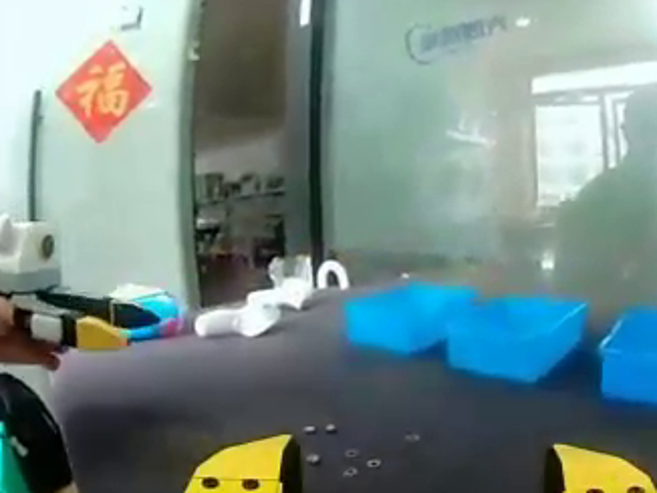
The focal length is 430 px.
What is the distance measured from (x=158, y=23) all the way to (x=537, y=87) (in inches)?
68.18

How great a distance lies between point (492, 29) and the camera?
2.241 ft

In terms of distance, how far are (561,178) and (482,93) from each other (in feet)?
0.732

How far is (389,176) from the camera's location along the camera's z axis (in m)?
0.917

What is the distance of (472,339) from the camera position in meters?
0.423

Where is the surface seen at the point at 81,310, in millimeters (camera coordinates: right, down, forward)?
(-255, 62, 378)

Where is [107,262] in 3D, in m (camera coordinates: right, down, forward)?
(-0.960, 0.067, 1.660)

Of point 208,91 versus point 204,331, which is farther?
point 208,91

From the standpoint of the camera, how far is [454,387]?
39.5 cm

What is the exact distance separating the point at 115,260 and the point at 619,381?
1.817 metres

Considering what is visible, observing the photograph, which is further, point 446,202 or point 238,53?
point 238,53

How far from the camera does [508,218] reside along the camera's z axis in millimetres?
707

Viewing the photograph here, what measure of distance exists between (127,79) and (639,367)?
1968 mm

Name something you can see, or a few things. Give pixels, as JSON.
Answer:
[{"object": "frosted glass wall", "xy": [631, 73]}]

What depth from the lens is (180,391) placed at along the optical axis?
42.8 centimetres

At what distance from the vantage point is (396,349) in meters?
0.519

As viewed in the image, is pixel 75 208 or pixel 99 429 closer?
pixel 99 429

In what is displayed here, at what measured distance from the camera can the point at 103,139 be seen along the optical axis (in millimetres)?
1611
